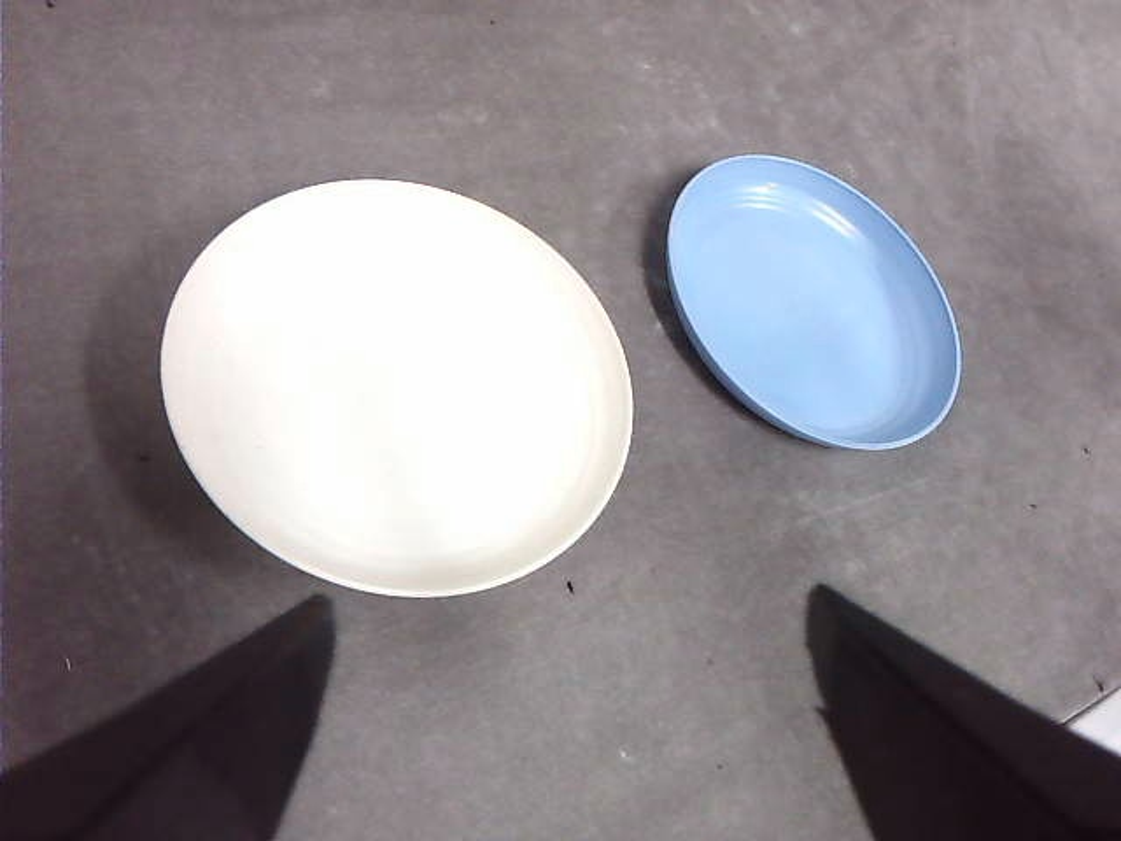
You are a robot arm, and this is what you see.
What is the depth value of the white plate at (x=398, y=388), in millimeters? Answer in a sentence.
The distance between the lens and the white plate at (x=398, y=388) is 370 millimeters.
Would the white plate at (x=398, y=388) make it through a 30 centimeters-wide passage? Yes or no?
Yes
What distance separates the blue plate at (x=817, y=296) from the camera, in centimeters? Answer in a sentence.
The blue plate at (x=817, y=296) is at a depth of 50.3 centimeters.
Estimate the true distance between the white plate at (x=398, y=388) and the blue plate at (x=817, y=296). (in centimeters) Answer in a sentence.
The estimated distance from the blue plate at (x=817, y=296) to the white plate at (x=398, y=388) is 27.8 centimeters.
